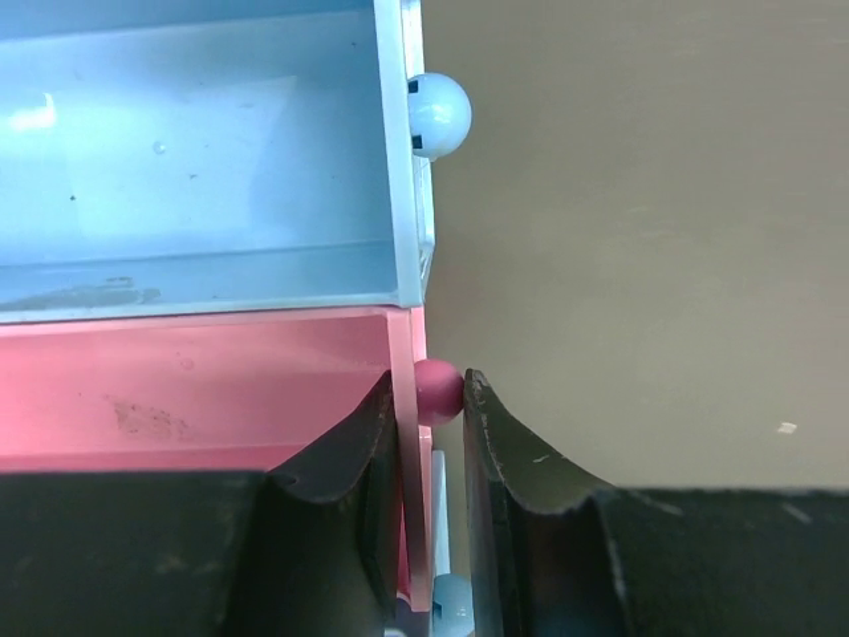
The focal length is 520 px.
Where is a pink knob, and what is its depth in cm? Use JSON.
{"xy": [438, 377], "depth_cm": 12.5}
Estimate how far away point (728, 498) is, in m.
0.033
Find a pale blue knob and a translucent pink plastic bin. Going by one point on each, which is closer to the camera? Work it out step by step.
Pale blue knob: at (441, 106), depth ≈ 10.9 cm
Translucent pink plastic bin: at (207, 390), depth ≈ 17.1 cm
Comparison: 10.9 < 17.1
Answer: pale blue knob
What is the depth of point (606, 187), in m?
0.160
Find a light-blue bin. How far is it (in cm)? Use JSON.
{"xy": [207, 155], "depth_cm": 15.5}
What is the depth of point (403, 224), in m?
0.103
